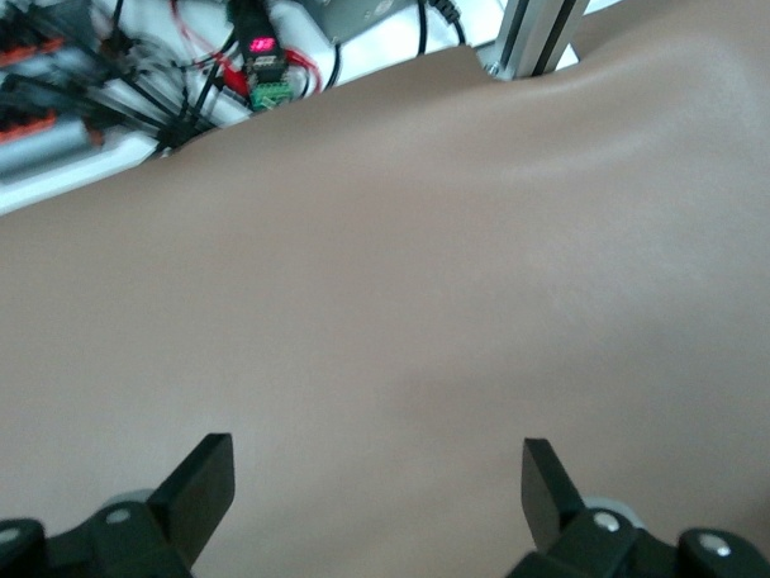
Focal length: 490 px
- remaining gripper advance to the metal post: 0.186 m
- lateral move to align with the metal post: 0.097 m right
